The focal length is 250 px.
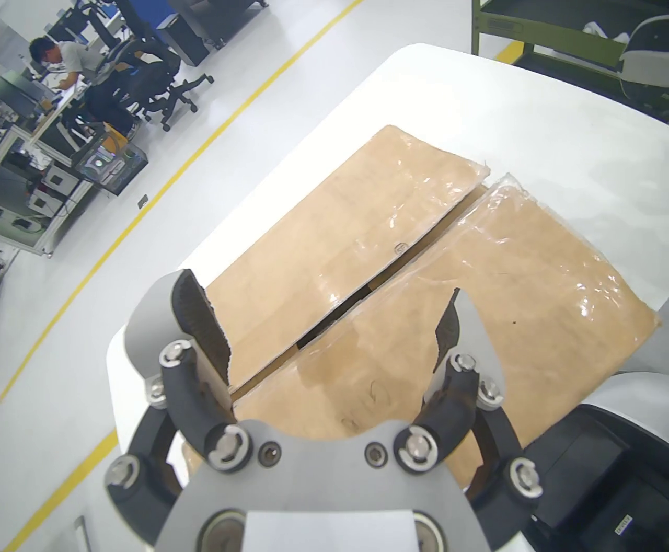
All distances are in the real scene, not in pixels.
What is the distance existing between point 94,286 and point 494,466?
2.619 metres

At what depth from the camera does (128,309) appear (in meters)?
1.602

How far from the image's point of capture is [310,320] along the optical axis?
0.634 ft

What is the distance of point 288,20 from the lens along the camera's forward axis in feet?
7.241

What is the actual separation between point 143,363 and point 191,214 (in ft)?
6.151

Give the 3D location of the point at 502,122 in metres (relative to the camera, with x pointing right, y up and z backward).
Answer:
(0.273, 0.242, -0.367)

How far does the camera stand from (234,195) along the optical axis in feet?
5.126

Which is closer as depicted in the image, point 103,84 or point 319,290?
point 319,290

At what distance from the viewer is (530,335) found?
0.147 metres

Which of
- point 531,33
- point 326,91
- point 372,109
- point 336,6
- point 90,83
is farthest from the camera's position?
point 90,83

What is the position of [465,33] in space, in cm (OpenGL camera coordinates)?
(79.6, 139.0, -129.6)

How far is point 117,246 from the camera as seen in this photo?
1.949m

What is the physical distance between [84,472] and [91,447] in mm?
146

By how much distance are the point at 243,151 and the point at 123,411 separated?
1.677m

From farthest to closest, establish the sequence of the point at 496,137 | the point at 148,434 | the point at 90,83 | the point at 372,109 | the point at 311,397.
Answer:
the point at 90,83 > the point at 372,109 > the point at 496,137 > the point at 311,397 > the point at 148,434

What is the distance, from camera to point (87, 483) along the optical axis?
4.069ft

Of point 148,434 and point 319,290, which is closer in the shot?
point 148,434

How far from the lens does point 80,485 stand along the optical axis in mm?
1258

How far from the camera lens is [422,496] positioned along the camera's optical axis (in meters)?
0.053

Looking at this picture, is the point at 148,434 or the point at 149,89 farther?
the point at 149,89

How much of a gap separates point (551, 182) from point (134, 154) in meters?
2.961

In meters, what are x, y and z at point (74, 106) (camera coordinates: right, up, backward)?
(-2.362, 1.612, -2.100)

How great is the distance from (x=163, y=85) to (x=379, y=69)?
2673 mm
